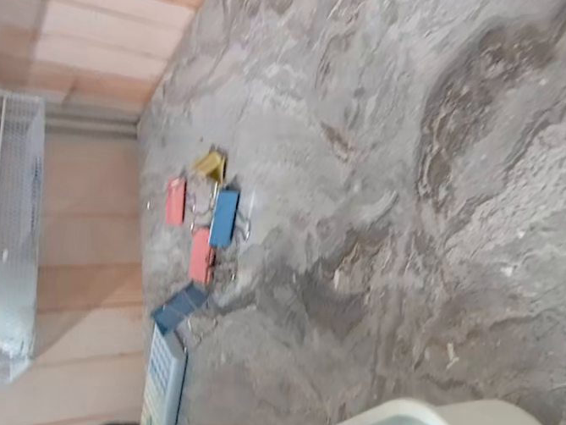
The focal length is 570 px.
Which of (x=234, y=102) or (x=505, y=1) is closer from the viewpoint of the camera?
(x=505, y=1)

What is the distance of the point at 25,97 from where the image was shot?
0.890 meters

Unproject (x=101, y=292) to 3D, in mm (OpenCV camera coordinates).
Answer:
(-249, 99, 922)

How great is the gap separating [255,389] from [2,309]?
0.384 metres

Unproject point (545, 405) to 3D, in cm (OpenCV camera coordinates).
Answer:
(12.1, 8.3, 25.5)

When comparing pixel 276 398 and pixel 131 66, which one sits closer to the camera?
pixel 276 398

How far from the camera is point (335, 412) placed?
41.9 cm

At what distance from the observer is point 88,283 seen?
921 millimetres

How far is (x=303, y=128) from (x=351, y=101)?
0.073 meters

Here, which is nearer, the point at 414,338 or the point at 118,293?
the point at 414,338

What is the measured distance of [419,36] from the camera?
338 millimetres

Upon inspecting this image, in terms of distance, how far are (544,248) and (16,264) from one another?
0.698 metres

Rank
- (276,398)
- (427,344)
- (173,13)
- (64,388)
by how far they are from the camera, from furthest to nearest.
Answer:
(64,388), (173,13), (276,398), (427,344)

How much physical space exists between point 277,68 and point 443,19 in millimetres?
226

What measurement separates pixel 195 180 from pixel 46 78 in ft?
1.212

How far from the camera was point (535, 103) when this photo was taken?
258 mm

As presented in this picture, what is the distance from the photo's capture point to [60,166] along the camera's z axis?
37.52 inches

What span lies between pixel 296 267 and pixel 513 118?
0.244 metres

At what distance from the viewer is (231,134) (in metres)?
0.612

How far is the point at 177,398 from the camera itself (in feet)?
2.310

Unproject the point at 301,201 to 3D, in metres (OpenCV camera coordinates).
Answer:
(0.018, -0.011, 0.472)

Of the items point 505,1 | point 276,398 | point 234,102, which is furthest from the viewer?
point 234,102

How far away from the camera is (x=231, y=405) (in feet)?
1.908
